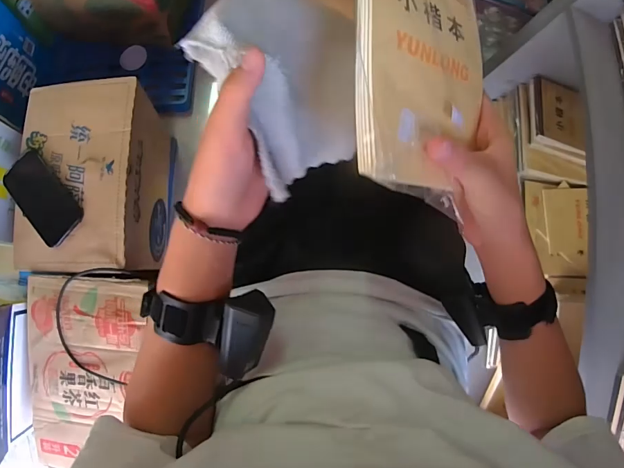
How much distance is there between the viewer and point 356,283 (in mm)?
407

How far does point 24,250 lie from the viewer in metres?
0.533

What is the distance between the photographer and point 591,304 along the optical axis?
0.442 metres

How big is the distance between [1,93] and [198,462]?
2.753 ft

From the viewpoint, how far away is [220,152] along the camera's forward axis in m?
0.246

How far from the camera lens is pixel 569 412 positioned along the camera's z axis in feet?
1.086

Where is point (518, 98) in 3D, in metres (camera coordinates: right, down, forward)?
(0.431, -0.290, 0.789)

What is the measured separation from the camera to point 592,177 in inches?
17.96

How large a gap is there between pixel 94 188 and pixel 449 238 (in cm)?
48.0

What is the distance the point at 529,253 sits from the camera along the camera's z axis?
0.300m

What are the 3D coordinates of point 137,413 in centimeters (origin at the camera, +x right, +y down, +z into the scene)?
(-15.1, 15.2, 32.0)

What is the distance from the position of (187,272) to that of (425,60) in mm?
218

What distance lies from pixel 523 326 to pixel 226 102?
0.288 meters

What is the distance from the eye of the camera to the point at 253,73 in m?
0.225

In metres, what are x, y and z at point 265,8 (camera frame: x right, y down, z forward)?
(-0.032, -0.152, 0.256)

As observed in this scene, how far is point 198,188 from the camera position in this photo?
265 millimetres

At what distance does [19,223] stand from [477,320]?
0.623 meters
